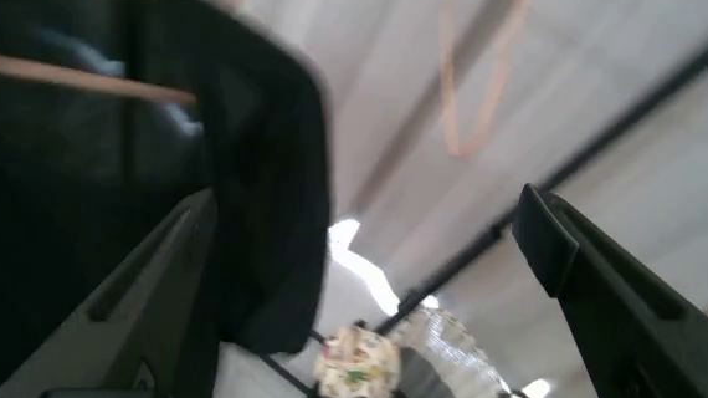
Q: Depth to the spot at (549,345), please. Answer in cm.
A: About 109.8 centimetres.
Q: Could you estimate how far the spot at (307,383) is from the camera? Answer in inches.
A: About 41.9 inches.
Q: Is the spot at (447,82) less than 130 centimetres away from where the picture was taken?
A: Yes.
